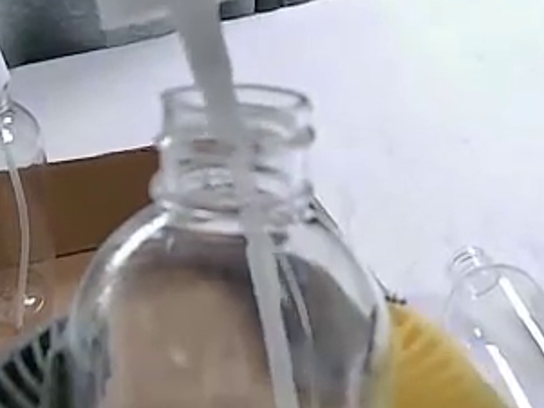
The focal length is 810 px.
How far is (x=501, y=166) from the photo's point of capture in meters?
0.512

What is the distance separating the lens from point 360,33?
2.115 feet

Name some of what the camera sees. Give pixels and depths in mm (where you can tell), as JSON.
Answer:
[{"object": "brown cardboard box", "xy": [94, 217], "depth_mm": 402}, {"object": "clear open bottle", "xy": [221, 367]}, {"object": "uncapped bottle", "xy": [526, 340], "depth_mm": 401}]

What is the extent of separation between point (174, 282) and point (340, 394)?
0.025m

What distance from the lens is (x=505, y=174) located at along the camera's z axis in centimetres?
50.7

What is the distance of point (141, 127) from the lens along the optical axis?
52.3 cm

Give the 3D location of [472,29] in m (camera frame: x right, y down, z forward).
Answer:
(0.158, -0.138, 0.658)

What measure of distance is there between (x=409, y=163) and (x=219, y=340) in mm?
422

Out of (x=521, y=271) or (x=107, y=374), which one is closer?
(x=107, y=374)

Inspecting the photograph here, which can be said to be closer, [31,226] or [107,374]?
[107,374]

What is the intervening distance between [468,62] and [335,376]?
1.791 feet

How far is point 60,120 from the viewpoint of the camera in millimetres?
524

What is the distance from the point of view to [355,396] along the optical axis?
10.4 cm

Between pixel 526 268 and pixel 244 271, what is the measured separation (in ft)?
1.205

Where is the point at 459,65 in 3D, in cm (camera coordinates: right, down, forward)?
(13.7, -10.2, 61.0)

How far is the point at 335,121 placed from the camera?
0.541 metres

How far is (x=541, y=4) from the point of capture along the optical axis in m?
0.696

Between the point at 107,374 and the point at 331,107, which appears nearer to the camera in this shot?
the point at 107,374
